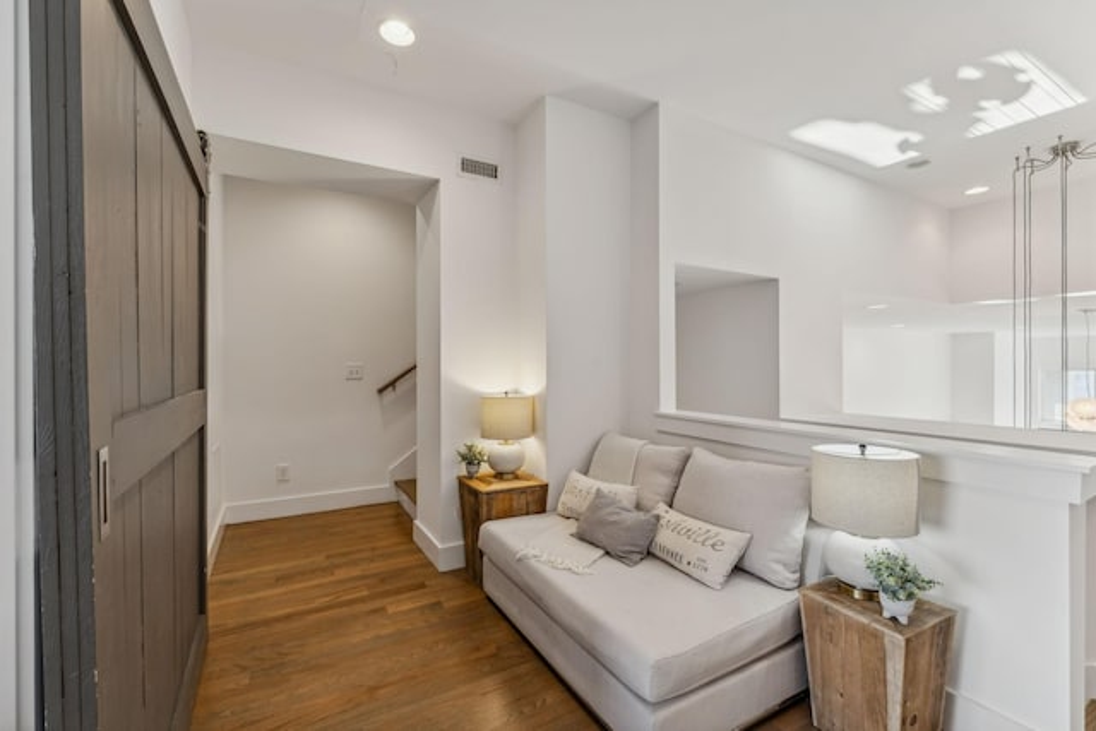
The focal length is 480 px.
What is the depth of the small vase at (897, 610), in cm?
162.8
